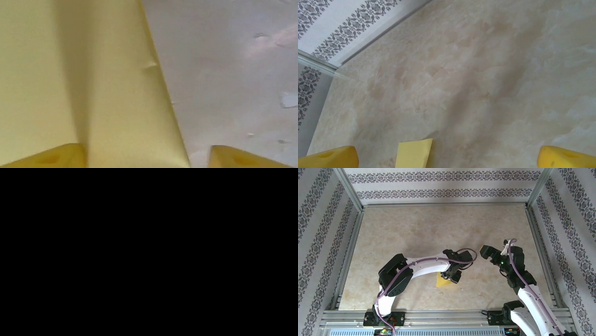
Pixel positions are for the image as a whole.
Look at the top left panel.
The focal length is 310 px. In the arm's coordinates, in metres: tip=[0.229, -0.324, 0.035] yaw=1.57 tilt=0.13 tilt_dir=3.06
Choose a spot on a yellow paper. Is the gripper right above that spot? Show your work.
Yellow paper: at (7, 12)
Going straight down, the gripper lands at: (146, 149)
Gap right in the image ~ -0.043 m
Gap up in the image ~ 0.042 m
Image right, in the arm's axes = (cos(yaw), sin(yaw)) = (cos(1.57), sin(1.57)) = (0.001, 1.000)
Image up, in the arm's axes = (-sin(yaw), cos(yaw)) = (-1.000, 0.001)
Move = gap right * image right + gap up * image up = -0.043 * (0.001, 1.000) + 0.042 * (-1.000, 0.001) = (-0.042, -0.043) m
New position = tip + move = (0.229, -0.324) + (-0.042, -0.043) = (0.187, -0.367) m
Length of the move = sqrt((-0.042)**2 + (-0.043)**2) = 0.060 m
Lined up (within 0.02 m)? 0.060 >= 0.02, so no
